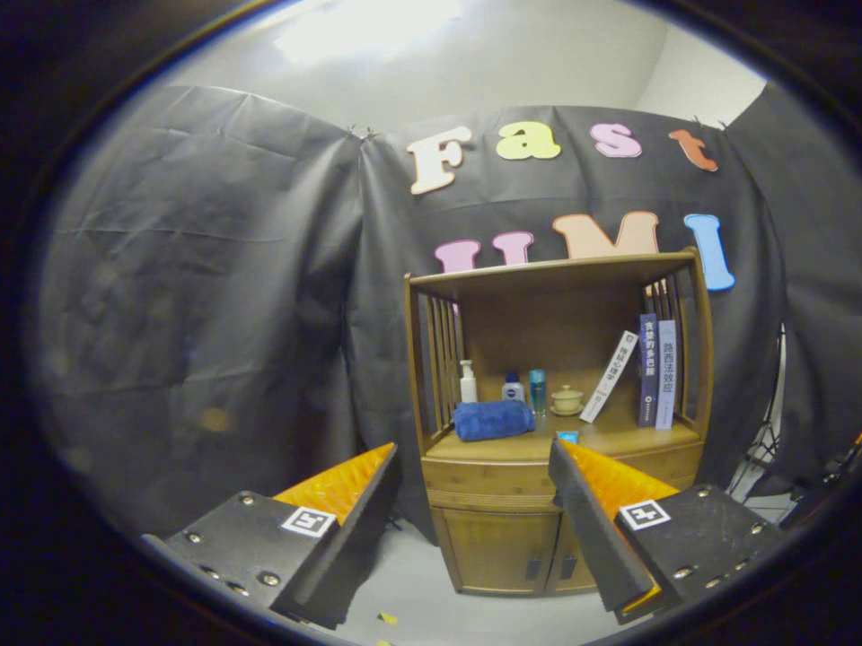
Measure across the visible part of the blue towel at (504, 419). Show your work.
Actual size ≈ 17.4 cm
Edge pixels: (454, 422), (533, 418)
Size in the image = √((533 - 454)² + (422 - 418)²) = 79 px
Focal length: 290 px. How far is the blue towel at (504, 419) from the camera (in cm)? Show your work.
Distance from the camera = focal length × actual size / size in the image = 290 × 17.4 / 79 = 63.9 cm
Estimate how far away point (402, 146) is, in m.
1.03
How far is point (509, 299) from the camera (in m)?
0.86
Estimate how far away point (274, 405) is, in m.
0.59
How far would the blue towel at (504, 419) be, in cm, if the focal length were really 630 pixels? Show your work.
Distance from the camera = focal length × actual size / size in the image = 630 × 17.4 / 79 = 138.8 cm
